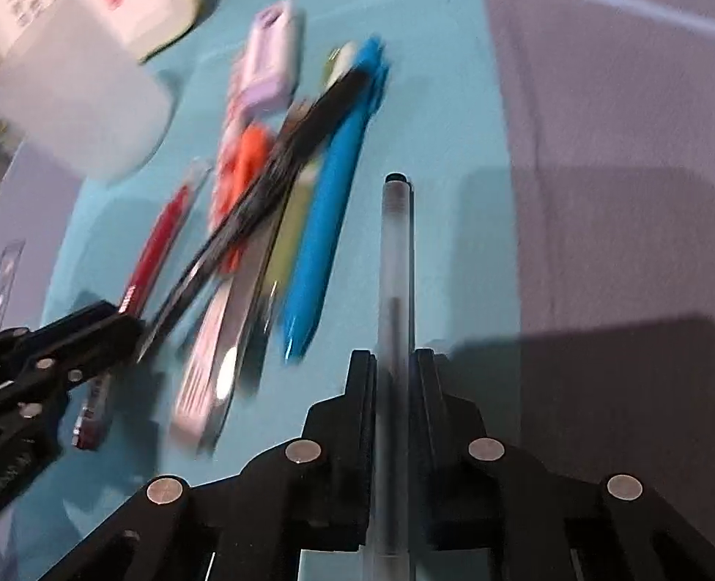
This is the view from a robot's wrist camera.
Input: Seen from the camera, which is farther off, the surface at (308, 508) or the surface at (225, 48)? Tell me briefly.
Output: The surface at (225, 48) is further.
Input: Straight-line distance, the surface at (225, 48) to the surface at (165, 152), in m? No need to be exact. Tell me briefly.
Output: It's about 0.08 m.
Input: From where this photo was taken, how far away is the surface at (526, 179), in m? No need to be exact. Tell me briefly.
Output: 0.14 m or so.
Input: Depth estimate for the surface at (198, 445), please. Report lengths in m. No need to be exact. Tell me briefly.
Output: Approximately 0.15 m.
